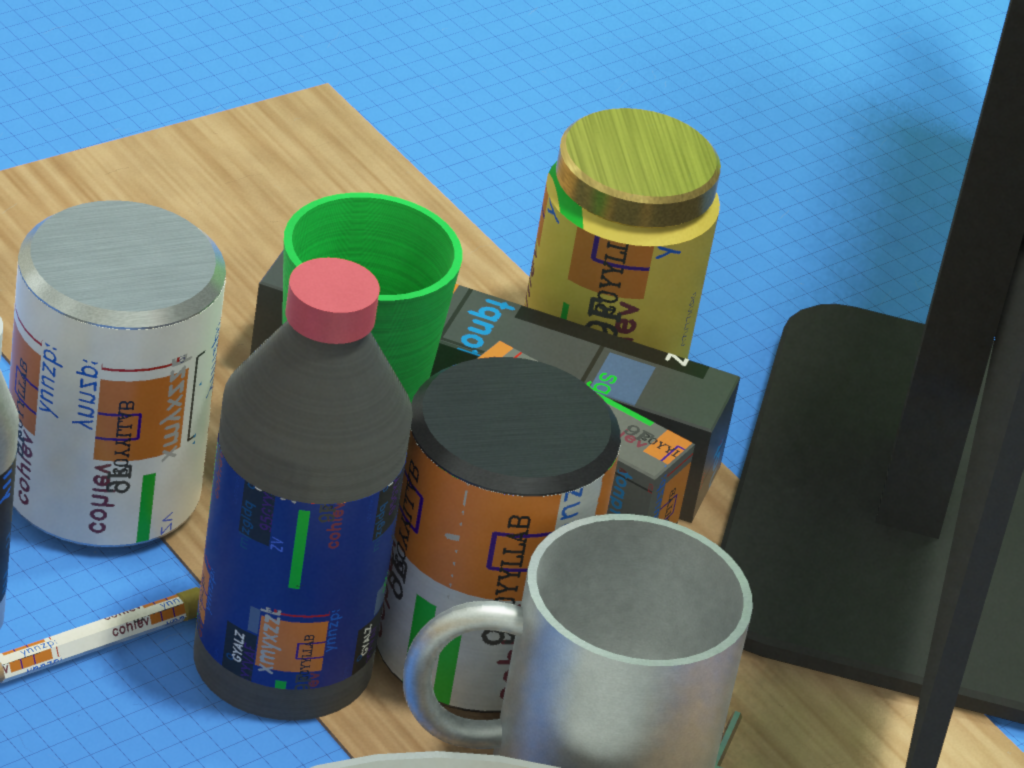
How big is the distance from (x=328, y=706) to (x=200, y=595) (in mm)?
60

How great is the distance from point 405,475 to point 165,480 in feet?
0.361

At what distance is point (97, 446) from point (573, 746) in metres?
0.214

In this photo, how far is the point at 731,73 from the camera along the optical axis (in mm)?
1681

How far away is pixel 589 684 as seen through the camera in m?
1.226

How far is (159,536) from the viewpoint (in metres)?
1.368

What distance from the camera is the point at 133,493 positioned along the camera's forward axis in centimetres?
134.7

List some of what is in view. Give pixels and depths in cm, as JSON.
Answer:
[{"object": "mug", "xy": [590, 688], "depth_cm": 122.7}]

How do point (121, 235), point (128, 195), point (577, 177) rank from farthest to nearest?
1. point (128, 195)
2. point (577, 177)
3. point (121, 235)

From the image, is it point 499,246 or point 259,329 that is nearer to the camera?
point 259,329

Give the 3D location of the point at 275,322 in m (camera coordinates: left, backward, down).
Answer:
(0.091, -1.437, -0.024)

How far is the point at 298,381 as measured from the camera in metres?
1.233

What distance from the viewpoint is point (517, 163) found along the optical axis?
160.1 centimetres

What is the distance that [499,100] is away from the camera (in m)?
1.638

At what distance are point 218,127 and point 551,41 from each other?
0.177 m

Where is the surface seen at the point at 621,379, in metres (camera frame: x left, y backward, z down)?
(-0.042, -1.412, -0.002)

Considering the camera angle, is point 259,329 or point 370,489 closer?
point 370,489

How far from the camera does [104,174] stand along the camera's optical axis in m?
1.549
